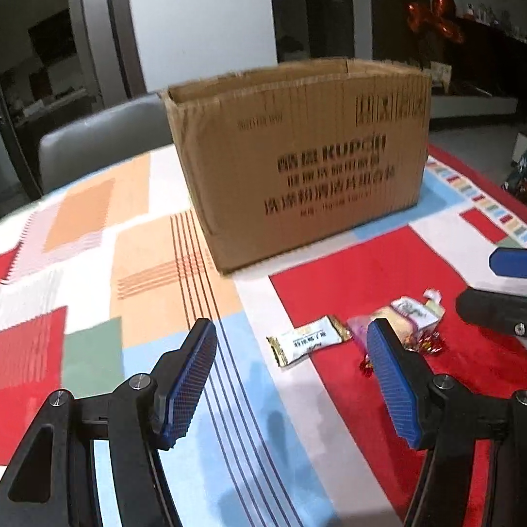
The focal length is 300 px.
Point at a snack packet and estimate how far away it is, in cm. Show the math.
Pixel: (307, 342)
Edges: (272, 353), (345, 327)
Apparent size = sqrt((345 - 272)^2 + (353 - 327)^2) = 77 px
Actual size: about 5.6 cm
Depth = focal length * actual size / apparent size = 300 * 5.6 / 77 = 21.8 cm
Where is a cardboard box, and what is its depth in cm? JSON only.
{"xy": [300, 160], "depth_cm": 22.2}
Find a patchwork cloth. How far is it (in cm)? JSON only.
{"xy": [53, 287], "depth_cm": 26.7}
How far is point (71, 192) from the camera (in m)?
0.442
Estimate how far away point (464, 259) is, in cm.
25.5
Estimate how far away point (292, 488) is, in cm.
13.3
